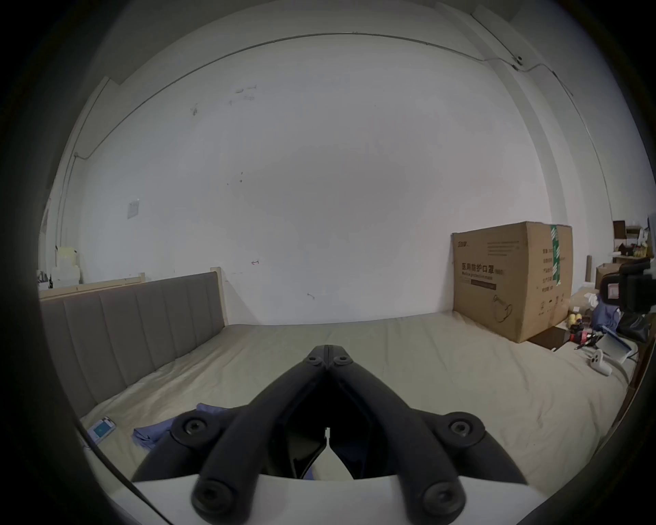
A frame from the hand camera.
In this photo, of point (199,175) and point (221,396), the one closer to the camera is point (221,396).
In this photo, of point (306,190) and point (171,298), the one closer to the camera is point (171,298).
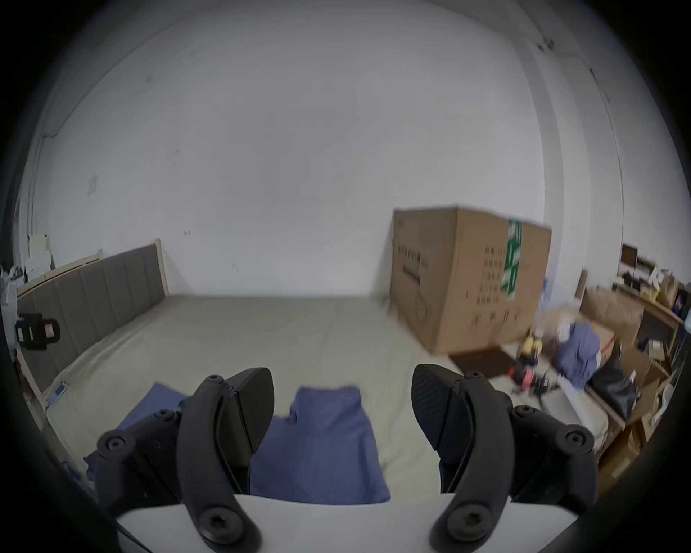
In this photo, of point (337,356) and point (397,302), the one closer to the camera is point (337,356).
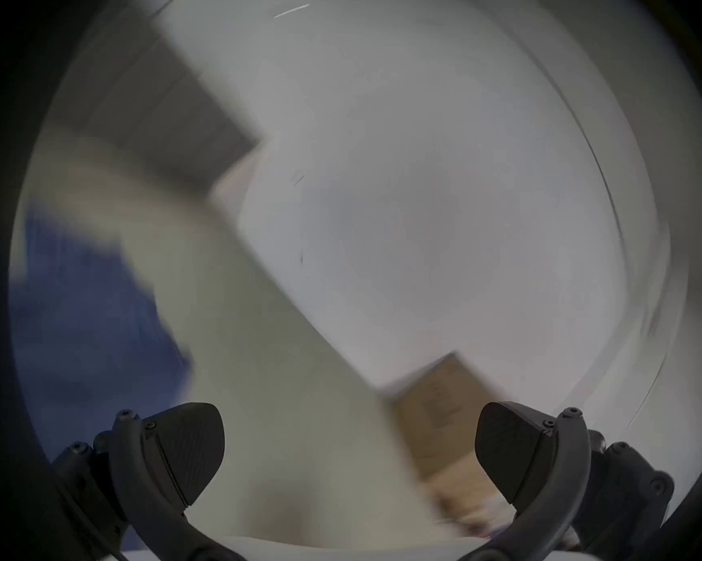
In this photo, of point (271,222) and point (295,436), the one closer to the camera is point (295,436).
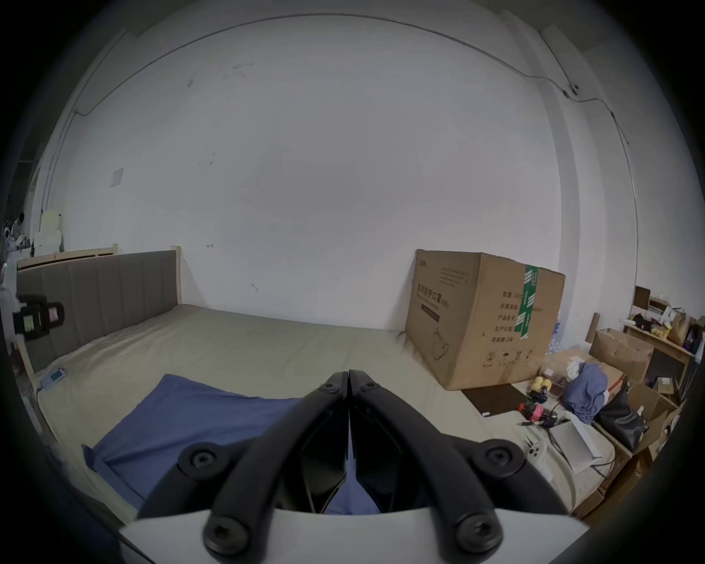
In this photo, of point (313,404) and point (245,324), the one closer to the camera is point (313,404).
